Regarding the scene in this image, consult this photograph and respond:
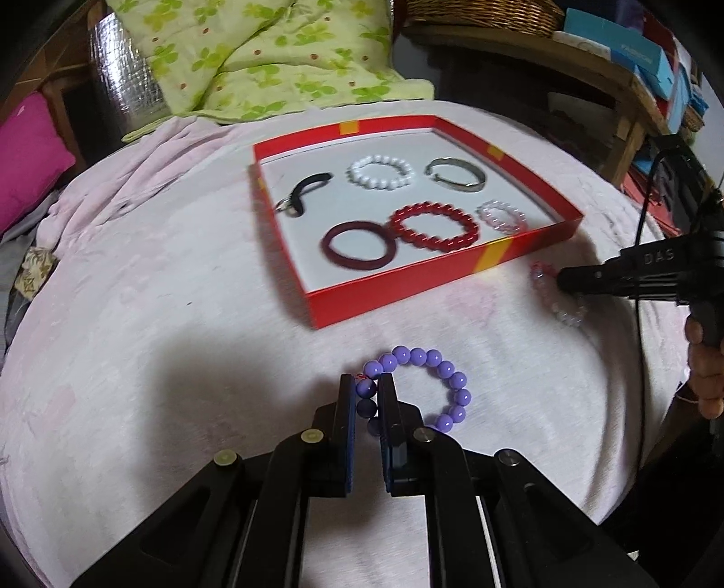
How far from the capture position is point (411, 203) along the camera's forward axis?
0.229m

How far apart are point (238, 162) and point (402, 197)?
10.01 inches

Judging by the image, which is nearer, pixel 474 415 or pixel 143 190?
pixel 474 415

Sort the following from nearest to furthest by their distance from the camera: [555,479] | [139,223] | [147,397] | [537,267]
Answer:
[555,479], [147,397], [537,267], [139,223]

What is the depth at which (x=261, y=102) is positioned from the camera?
1.753ft

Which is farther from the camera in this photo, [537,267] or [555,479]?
[537,267]

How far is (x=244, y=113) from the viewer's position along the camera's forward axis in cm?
50.3

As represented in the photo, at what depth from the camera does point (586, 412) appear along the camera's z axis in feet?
0.396

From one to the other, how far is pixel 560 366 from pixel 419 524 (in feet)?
0.415

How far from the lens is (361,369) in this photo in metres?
0.147

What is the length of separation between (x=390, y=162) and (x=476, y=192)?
9.5 centimetres

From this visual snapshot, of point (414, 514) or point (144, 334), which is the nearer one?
point (414, 514)

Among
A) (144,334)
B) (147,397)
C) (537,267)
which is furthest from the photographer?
(537,267)

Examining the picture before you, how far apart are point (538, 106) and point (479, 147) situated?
0.680 meters

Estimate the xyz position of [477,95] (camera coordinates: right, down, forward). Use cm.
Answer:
(44.9, -78.7, 81.4)

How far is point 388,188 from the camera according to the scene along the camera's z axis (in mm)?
245

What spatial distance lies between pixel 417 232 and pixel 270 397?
0.497ft

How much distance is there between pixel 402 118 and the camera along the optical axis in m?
0.335

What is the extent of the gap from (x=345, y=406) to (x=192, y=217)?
26.6cm

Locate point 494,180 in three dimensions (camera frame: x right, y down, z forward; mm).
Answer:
(148, -130, 269)

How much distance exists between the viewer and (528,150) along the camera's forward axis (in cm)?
37.2

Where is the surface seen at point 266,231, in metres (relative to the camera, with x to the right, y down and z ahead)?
(-0.082, -0.054, 0.226)

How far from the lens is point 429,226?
20.8cm
